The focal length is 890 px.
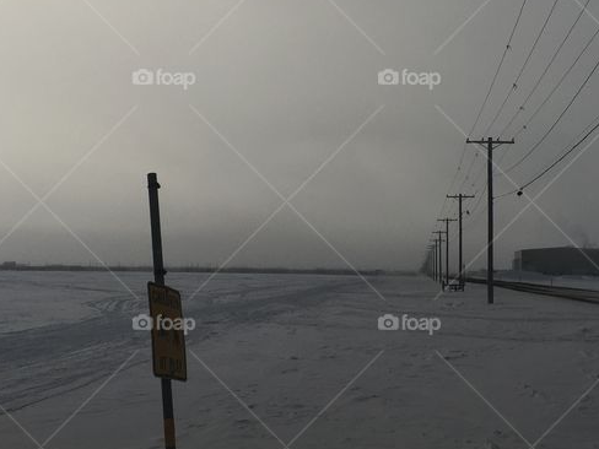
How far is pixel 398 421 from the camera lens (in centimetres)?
1310

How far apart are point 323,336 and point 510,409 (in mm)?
15537

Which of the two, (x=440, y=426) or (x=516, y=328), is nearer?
(x=440, y=426)

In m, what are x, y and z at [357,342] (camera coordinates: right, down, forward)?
(1.74, 3.45, 26.41)

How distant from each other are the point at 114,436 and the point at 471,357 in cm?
1063

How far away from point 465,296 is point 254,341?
40.8 meters

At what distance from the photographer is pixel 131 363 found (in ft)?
72.0

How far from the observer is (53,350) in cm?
2619

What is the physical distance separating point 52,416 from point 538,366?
1005 cm

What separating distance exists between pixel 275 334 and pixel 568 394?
16425 millimetres

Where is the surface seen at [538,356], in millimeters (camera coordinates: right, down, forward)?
(5689, 3144, 21100)

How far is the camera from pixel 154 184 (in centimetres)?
853

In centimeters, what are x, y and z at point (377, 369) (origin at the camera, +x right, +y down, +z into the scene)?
(168, 307, 1915)

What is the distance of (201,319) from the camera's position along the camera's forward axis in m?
40.0

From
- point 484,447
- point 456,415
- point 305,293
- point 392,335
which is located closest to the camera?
point 484,447

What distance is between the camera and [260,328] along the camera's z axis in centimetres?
3386

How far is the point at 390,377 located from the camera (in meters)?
17.8

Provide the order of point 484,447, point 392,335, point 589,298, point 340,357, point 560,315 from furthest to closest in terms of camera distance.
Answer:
point 589,298 > point 560,315 > point 392,335 > point 340,357 > point 484,447

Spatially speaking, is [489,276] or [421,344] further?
[489,276]

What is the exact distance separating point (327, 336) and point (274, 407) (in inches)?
575

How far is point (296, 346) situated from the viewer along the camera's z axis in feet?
84.3

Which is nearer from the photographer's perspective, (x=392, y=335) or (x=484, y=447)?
(x=484, y=447)

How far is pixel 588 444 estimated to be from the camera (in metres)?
11.2
